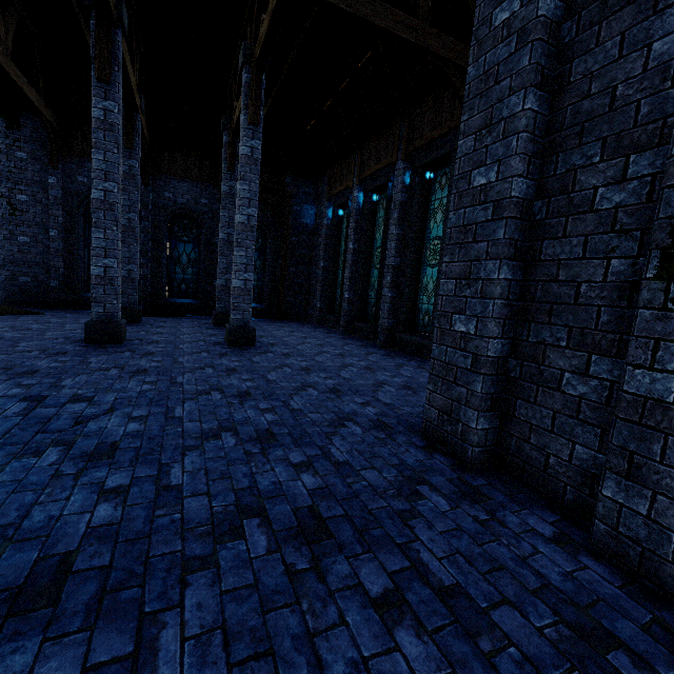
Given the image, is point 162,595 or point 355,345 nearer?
point 162,595

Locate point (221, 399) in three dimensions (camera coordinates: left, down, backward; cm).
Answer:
(163, 89, -477)

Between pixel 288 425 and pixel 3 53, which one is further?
pixel 3 53

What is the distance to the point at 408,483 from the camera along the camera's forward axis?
3.04 meters

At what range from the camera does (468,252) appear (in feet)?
11.6

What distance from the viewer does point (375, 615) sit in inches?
69.2

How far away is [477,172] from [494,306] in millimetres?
1410

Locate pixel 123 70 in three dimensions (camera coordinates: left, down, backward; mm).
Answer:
(5290, -6622, -8359)

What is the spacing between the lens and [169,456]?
3.13m

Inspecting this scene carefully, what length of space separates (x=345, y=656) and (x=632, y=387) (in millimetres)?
2308

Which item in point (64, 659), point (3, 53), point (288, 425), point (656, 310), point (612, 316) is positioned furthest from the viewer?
point (3, 53)

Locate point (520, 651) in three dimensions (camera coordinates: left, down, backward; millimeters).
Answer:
(-895, 1530, -1641)

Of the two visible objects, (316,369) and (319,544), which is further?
(316,369)

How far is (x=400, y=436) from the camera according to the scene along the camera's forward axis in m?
4.06

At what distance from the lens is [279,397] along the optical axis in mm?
5090

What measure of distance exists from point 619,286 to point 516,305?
0.85 m

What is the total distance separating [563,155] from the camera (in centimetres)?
294

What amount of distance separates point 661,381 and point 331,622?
2369 mm

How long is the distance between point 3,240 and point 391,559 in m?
17.1

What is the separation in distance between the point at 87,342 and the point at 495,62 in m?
8.74

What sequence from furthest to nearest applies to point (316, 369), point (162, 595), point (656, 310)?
point (316, 369) > point (656, 310) > point (162, 595)

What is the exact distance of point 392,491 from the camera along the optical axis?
2896 mm

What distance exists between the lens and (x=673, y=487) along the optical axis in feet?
6.60
